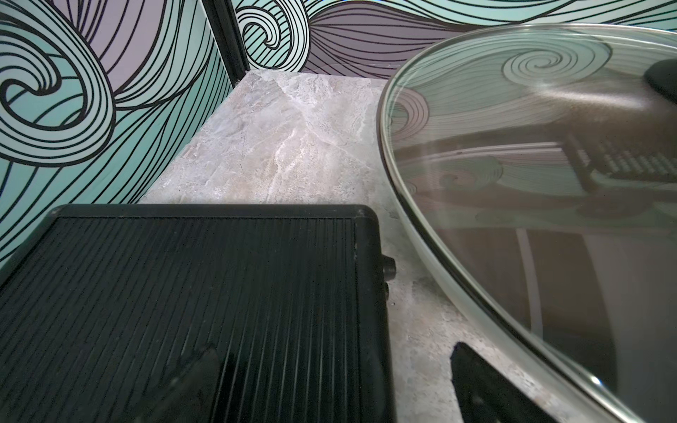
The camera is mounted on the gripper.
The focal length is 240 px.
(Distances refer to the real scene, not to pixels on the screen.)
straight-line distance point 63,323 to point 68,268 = 33 millimetres
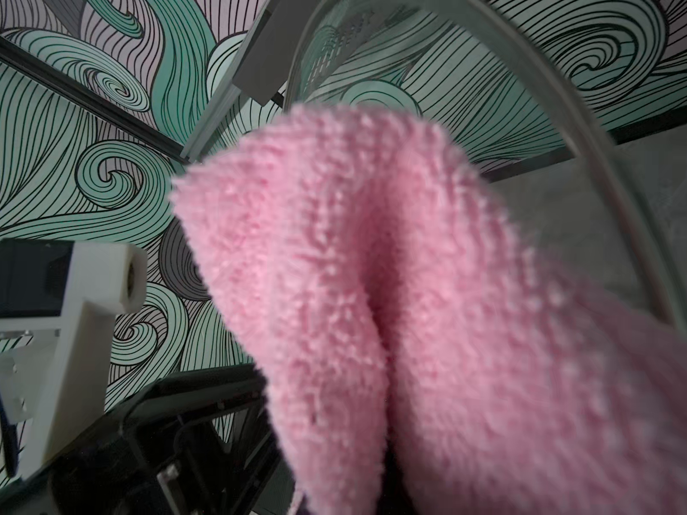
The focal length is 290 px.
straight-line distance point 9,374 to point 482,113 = 528 millimetres
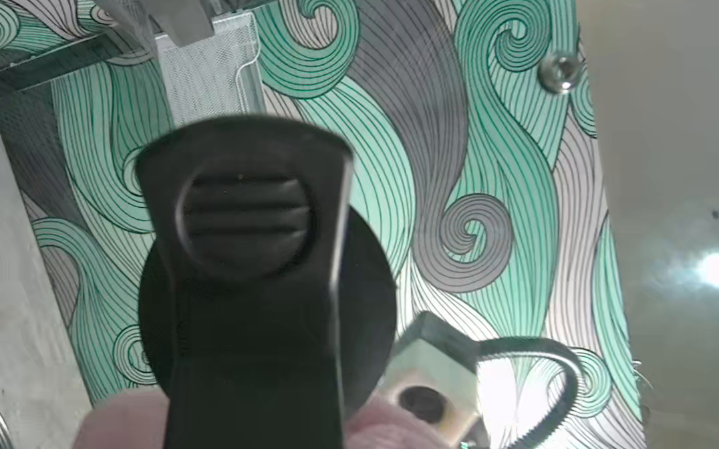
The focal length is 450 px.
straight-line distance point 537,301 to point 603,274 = 114 millimetres
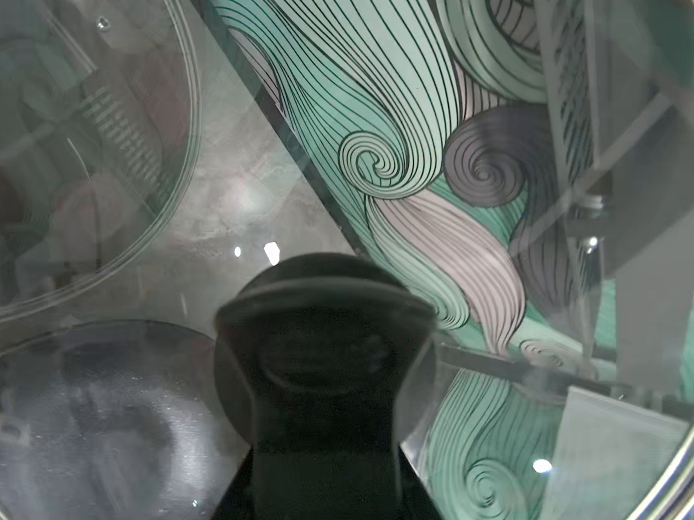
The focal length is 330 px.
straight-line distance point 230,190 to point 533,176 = 370 millimetres
